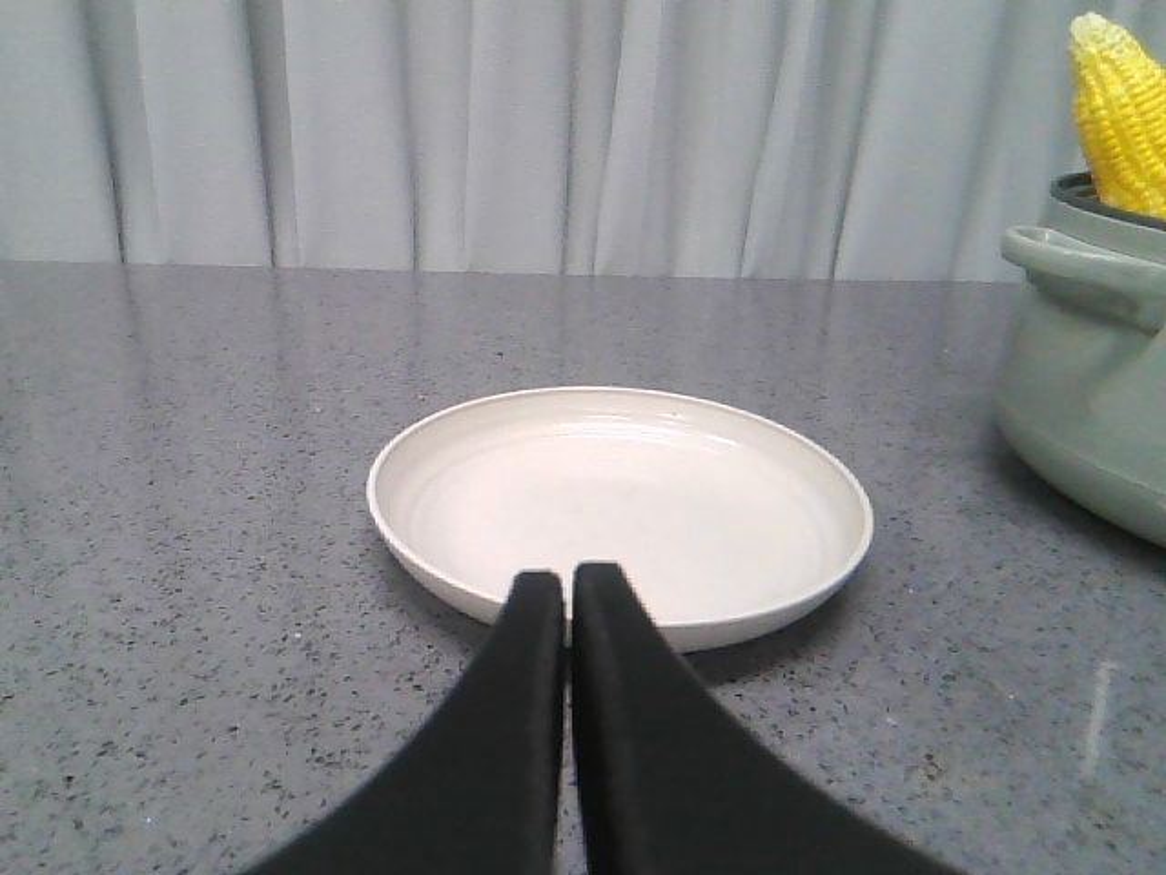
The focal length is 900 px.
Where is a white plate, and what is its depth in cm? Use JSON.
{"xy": [618, 502], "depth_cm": 39.0}
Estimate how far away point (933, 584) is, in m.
0.35
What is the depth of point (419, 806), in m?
0.07
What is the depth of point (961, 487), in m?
0.43
